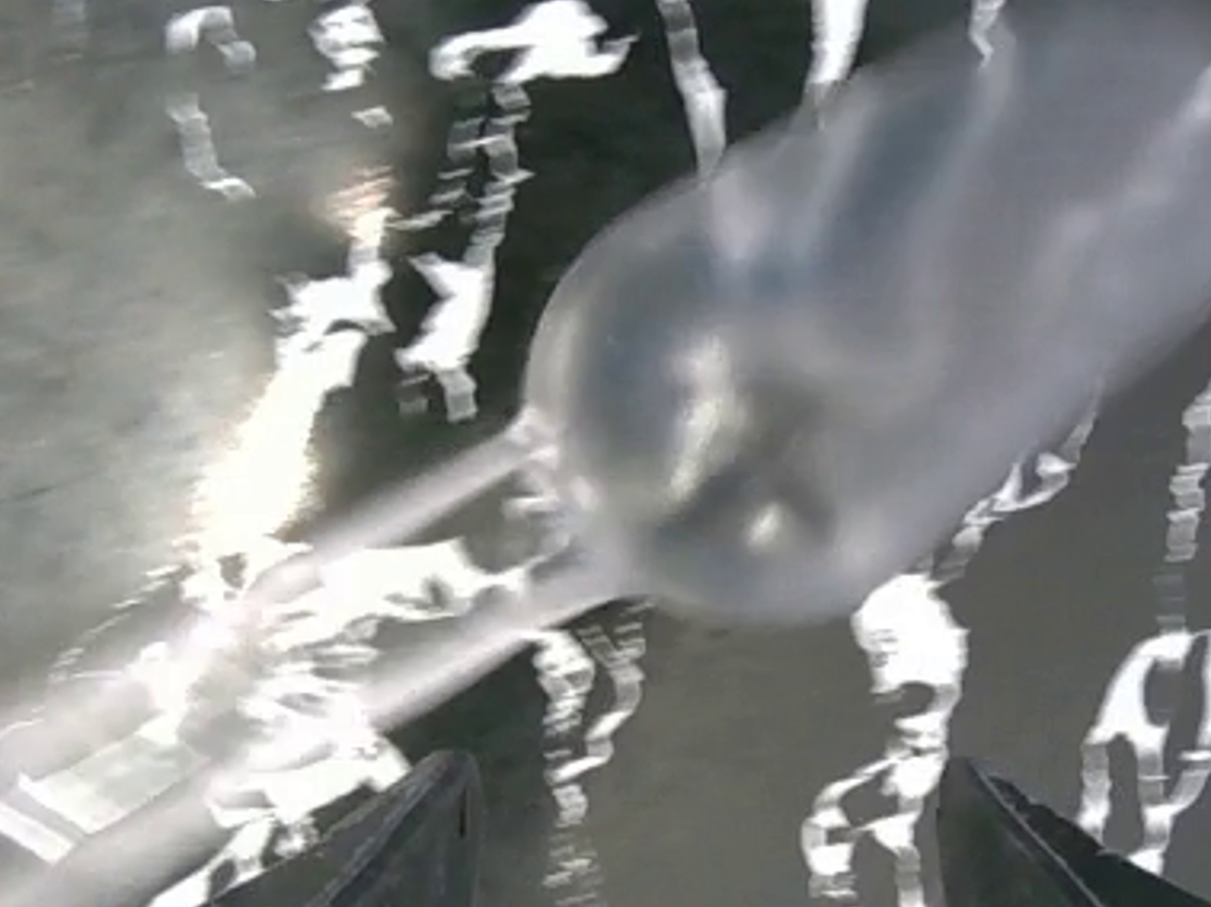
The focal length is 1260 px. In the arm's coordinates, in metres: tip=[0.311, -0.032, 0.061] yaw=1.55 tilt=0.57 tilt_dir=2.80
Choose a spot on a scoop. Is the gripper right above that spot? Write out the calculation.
Scoop: at (813, 349)
Going straight down, the gripper lands at: (645, 633)
Offset right in the picture: about 0.026 m
Offset up in the picture: about 0.044 m
Picture right, in the arm's axes = (cos(yaw), sin(yaw)) = (cos(1.55), sin(1.55)) = (0.021, 1.000)
Picture up, in the arm's axes = (-sin(yaw), cos(yaw)) = (-1.000, 0.021)
Move = offset right * picture right + offset up * picture up = 0.026 * (0.021, 1.000) + 0.044 * (-1.000, 0.021) = (-0.043, 0.027) m
Target = tip + move = (0.311, -0.032) + (-0.043, 0.027) = (0.268, -0.005) m
Distance to move = sqrt((-0.043)^2 + 0.027^2) = 0.051 m
Lined up (within 0.02 m)? 0.051 >= 0.02, so no
